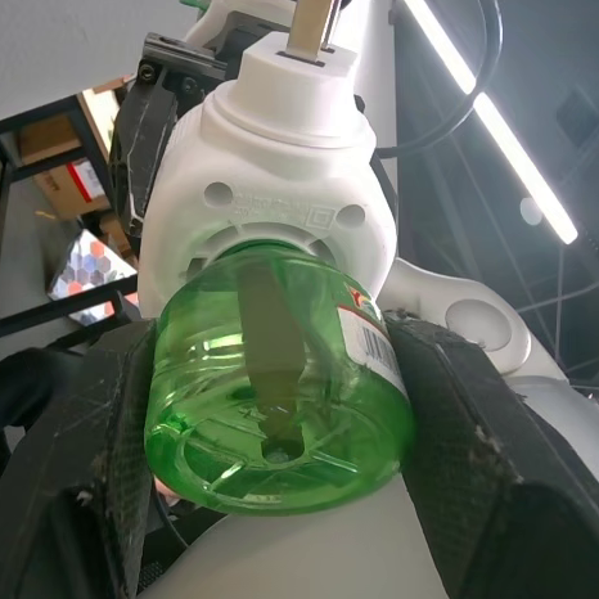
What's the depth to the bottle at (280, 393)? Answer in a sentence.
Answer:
From the viewpoint of this photo, the bottle at (280, 393) is 7.1cm away.
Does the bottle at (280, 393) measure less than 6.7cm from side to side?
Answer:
Yes
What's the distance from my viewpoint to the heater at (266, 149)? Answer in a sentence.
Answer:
The camera sees the heater at (266, 149) at a depth of 8.9cm.
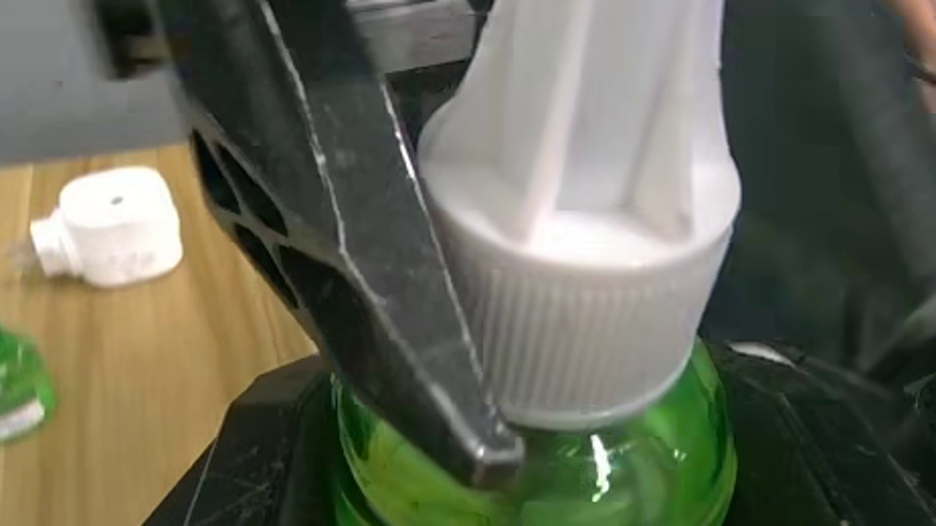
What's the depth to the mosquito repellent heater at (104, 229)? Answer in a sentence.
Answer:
From the viewpoint of this photo, the mosquito repellent heater at (104, 229) is 37.4cm away.
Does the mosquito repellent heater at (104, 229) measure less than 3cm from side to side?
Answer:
No
